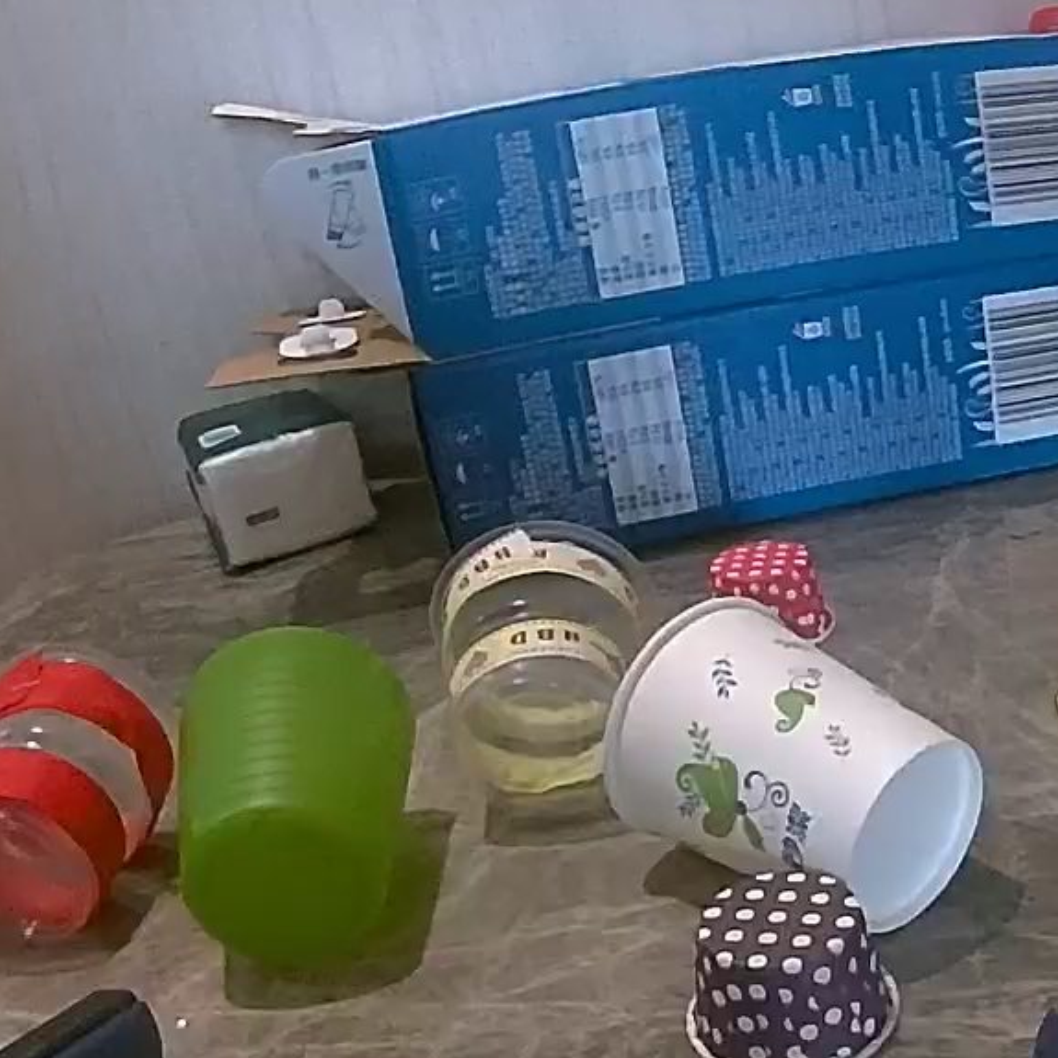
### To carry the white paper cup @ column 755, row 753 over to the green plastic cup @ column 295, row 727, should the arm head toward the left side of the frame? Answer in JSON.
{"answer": "yes"}

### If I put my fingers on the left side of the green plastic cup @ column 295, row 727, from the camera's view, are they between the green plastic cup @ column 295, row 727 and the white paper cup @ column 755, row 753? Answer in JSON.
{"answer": "no"}

